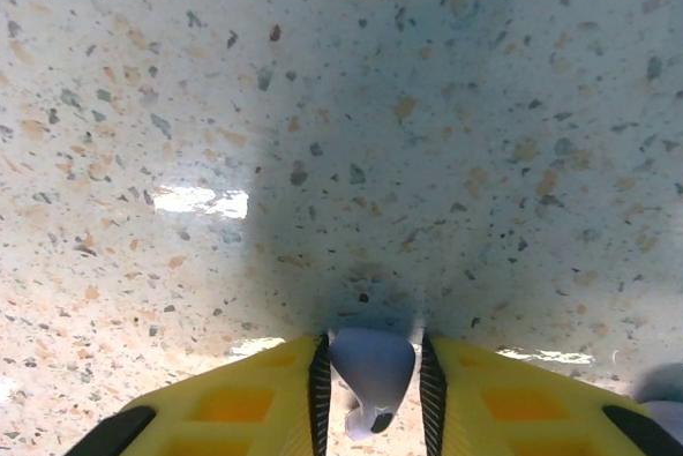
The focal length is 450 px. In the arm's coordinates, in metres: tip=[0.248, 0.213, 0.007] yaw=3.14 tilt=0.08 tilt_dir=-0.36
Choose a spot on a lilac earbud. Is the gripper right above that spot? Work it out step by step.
Lilac earbud: pixel (369, 373)
Where the gripper would land: (375, 359)
Gap right in the picture ≈ -0.001 m
Gap up in the picture ≈ 0.004 m
Picture right, in the arm's axes = (cos(yaw), sin(yaw)) = (cos(3.14), sin(3.14)) = (-1.000, 0.002)
Picture up, in the arm's axes = (-sin(yaw), cos(yaw)) = (-0.002, -1.000)
Move = gap right * picture right + gap up * picture up = -0.001 * (-1.000, 0.002) + 0.004 * (-0.002, -1.000) = (0.001, -0.004) m
Goal = tip + move = (0.248, 0.213) + (0.001, -0.004) = (0.249, 0.209) m
Distance to move = sqrt(0.001^2 + (-0.004)^2) = 0.004 m
Lined up (within 0.02 m)? 0.004 < 0.02, so yes
